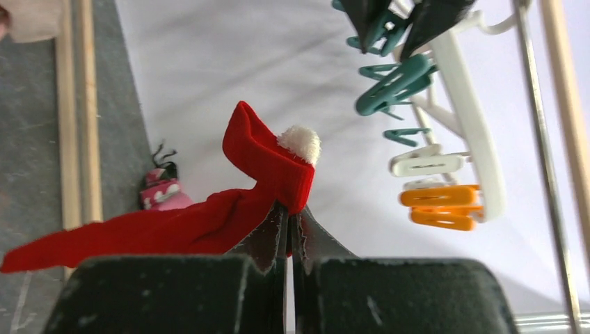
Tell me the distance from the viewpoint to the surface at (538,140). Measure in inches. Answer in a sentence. The surface at (538,140) is at a depth of 12.4in.
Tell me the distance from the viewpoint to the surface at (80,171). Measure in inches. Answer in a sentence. The surface at (80,171) is at a depth of 14.4in.
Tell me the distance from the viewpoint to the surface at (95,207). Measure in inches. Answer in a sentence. The surface at (95,207) is at a depth of 14.3in.
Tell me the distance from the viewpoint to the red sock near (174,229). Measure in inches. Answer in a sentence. The red sock near (174,229) is at a depth of 6.4in.
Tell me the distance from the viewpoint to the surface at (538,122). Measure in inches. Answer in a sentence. The surface at (538,122) is at a depth of 12.2in.
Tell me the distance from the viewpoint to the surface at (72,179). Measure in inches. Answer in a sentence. The surface at (72,179) is at a depth of 14.4in.
